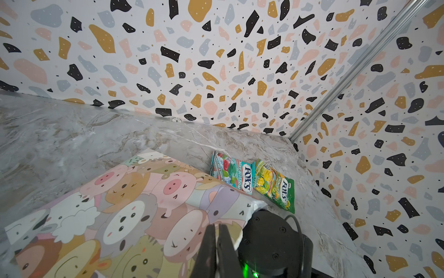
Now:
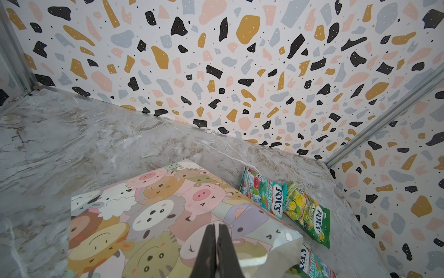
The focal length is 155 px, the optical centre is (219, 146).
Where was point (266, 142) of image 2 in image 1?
[234, 125]
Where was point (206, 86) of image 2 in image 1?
[164, 70]
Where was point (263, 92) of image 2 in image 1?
[225, 73]
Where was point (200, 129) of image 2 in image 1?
[164, 118]
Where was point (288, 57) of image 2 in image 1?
[245, 36]
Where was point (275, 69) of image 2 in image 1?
[234, 49]
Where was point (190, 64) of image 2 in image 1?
[141, 46]
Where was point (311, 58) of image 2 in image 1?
[267, 36]
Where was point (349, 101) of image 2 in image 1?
[304, 78]
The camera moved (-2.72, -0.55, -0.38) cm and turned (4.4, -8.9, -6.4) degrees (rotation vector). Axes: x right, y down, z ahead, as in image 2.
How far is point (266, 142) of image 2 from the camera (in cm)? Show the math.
Match in image 1: (234, 125)
Lens distortion: small
Without the rotation = (234, 125) rotated by (-4.4, 8.9, 6.4) degrees = (260, 140)
Disparity in x = 260 - 266 = -6 px, too small to triangulate
Estimated depth ≈ 69.8 cm
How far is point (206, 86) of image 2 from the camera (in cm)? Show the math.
Match in image 1: (164, 70)
Lens distortion: small, but non-square pixels can throw off triangulation
Estimated depth ≈ 51.5 cm
